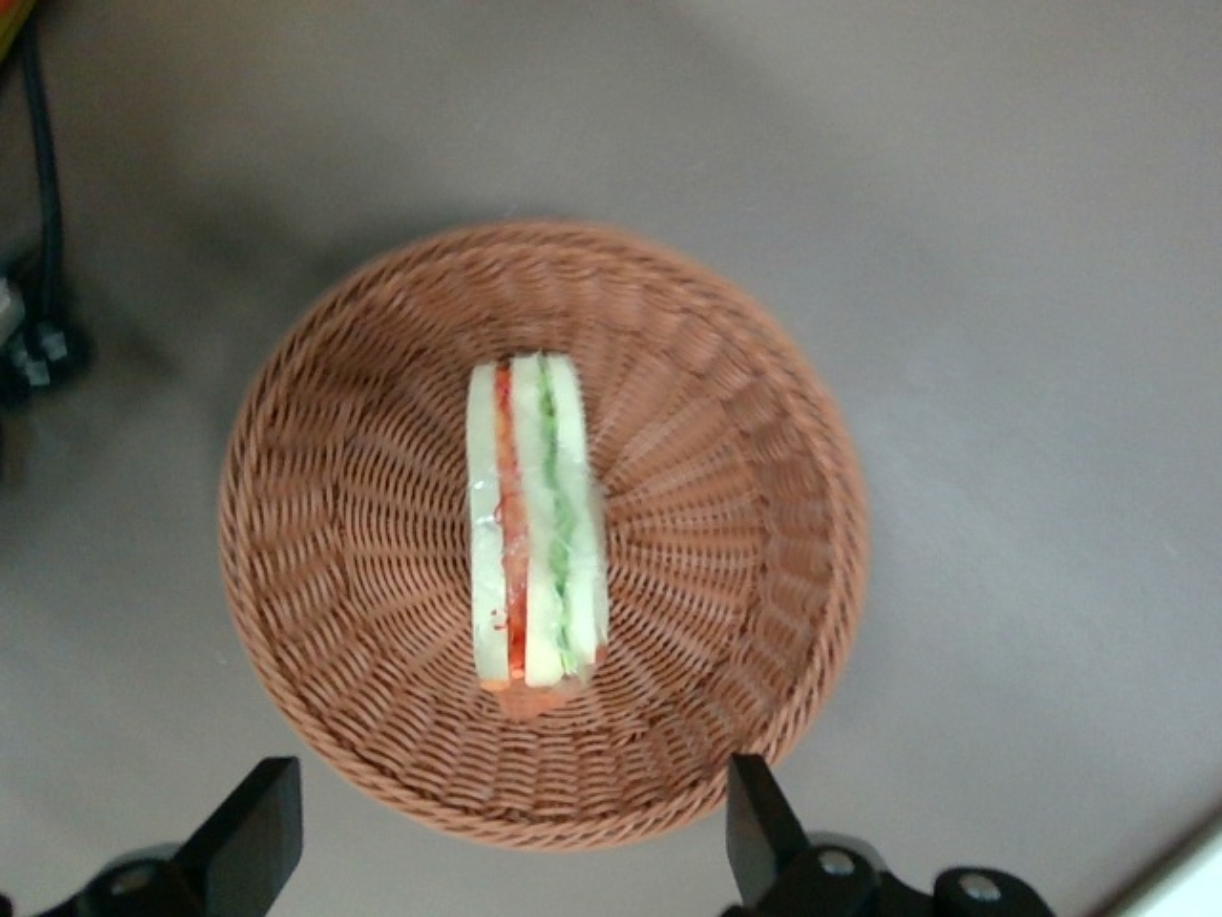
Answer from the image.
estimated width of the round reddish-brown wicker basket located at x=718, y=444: 11.2 in
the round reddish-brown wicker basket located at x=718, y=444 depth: 14.0 in
